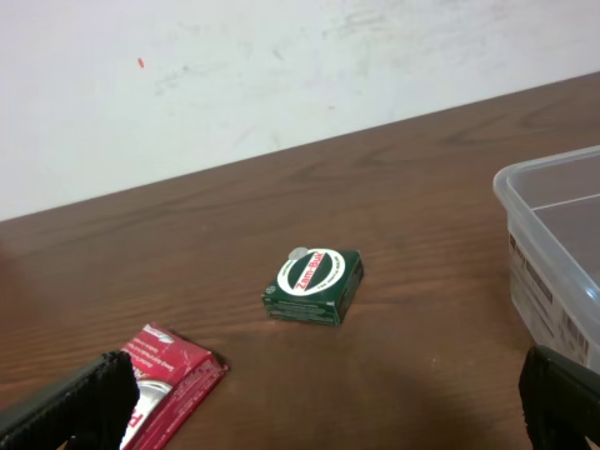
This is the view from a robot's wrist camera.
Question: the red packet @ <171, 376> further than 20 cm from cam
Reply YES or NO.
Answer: YES

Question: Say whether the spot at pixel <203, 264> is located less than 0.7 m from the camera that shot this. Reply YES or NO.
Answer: YES

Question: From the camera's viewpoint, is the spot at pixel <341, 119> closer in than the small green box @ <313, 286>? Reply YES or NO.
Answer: NO

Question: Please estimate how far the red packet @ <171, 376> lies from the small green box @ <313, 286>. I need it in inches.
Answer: 4.6 in

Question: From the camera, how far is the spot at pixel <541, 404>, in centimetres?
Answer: 8.3 cm

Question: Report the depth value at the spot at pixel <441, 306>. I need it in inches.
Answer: 11.7 in

